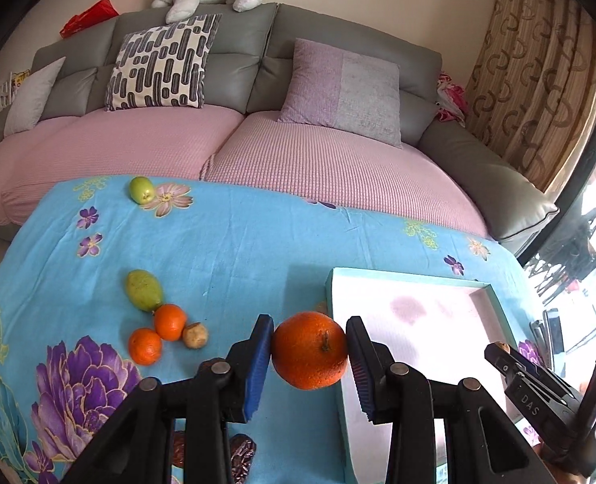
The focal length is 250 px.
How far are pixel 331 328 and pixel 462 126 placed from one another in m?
1.356

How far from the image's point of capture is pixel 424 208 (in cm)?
51.1

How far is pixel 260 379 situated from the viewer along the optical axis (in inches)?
3.26

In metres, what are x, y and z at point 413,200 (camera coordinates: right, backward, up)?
(0.260, -0.511, 0.096)

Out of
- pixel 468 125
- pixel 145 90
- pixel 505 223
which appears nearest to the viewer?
pixel 505 223

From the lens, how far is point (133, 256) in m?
0.256

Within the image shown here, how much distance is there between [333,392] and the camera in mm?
199

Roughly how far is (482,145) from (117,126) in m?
1.234

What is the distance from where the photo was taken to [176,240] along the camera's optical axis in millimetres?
290

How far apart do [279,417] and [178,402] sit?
15.5 cm

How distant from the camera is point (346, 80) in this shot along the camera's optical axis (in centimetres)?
65.7

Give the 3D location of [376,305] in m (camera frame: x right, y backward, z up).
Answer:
(0.095, -0.283, -0.076)

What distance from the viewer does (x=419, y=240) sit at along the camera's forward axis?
40.0 centimetres

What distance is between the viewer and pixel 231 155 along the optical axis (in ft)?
1.635

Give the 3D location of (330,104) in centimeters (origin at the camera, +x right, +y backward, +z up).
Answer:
(9.3, -66.2, 42.0)

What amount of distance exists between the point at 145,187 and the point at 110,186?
0.095 m

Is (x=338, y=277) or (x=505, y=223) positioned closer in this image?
(x=338, y=277)

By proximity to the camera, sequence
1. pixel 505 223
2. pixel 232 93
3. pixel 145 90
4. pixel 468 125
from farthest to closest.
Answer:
pixel 468 125 > pixel 232 93 > pixel 145 90 > pixel 505 223

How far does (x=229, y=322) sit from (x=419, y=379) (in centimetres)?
20.6

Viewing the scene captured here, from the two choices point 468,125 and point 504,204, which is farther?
point 468,125

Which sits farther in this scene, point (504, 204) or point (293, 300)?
point (504, 204)

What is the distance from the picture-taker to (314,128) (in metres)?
0.664

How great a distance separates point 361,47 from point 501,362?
1.063 meters
